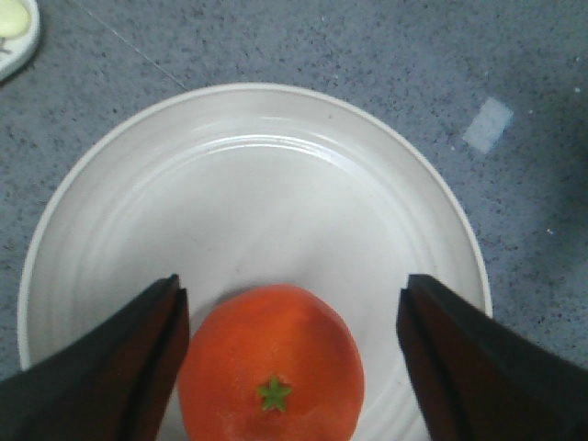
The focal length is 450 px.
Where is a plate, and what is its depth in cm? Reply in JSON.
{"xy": [233, 187], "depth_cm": 23.1}
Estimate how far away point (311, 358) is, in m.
0.152
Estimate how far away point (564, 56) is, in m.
0.313
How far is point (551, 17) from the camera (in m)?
0.325
